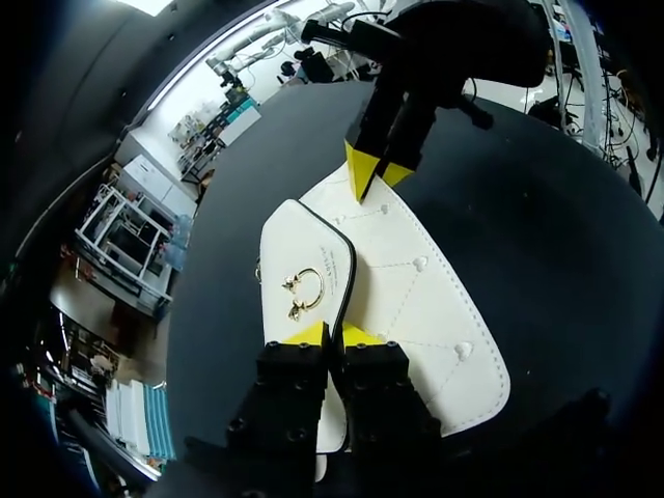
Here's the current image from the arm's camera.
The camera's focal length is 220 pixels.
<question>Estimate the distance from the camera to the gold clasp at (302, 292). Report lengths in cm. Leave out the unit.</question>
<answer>13.3</answer>
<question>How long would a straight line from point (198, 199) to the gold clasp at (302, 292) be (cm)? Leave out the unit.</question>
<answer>553.1</answer>
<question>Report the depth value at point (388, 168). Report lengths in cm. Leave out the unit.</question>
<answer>13.9</answer>
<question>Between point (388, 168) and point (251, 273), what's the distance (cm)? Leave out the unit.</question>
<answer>21.1</answer>
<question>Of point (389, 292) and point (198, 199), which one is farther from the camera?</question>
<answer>point (198, 199)</answer>
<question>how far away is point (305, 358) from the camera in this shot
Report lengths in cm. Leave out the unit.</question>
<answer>7.7</answer>
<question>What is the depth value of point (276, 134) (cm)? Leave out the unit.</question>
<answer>61.8</answer>
